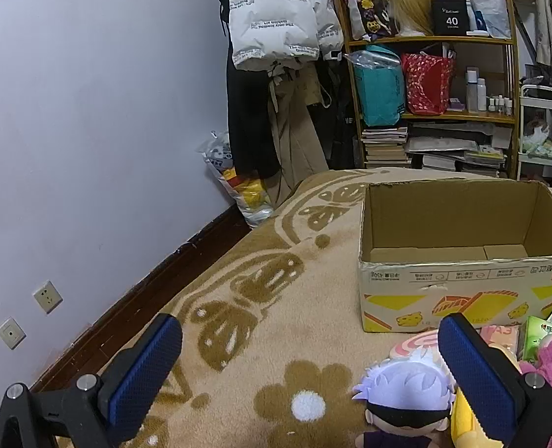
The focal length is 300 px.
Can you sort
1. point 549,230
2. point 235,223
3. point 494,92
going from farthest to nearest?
point 235,223
point 494,92
point 549,230

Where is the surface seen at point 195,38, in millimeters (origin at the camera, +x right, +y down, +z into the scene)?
(-384, -832, 1155)

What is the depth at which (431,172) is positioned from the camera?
62.3 cm

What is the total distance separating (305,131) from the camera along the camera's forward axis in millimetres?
1229

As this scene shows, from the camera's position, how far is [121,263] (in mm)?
1080

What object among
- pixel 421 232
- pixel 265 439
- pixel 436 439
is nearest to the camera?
pixel 436 439

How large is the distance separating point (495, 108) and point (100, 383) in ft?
4.587

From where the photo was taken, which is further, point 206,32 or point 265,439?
point 206,32

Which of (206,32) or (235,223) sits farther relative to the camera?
(235,223)

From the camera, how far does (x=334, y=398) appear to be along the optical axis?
0.255 meters

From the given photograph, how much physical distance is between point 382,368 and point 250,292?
0.241m

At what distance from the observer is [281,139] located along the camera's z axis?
4.087ft

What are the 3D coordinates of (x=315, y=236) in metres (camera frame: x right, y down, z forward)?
(0.064, 0.019, 0.485)

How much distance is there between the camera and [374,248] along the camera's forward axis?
41.4 cm

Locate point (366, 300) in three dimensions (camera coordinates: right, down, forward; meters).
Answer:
(0.087, 0.075, 0.279)

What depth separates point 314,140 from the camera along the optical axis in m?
1.244

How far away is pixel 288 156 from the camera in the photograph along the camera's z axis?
1290 mm

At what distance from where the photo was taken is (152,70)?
1.041 meters

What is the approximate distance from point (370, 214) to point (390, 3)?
1107mm

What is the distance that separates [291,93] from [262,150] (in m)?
0.261

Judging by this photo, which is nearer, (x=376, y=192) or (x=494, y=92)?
(x=376, y=192)

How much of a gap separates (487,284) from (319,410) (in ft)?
0.652

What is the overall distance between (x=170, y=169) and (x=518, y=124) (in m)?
1.422
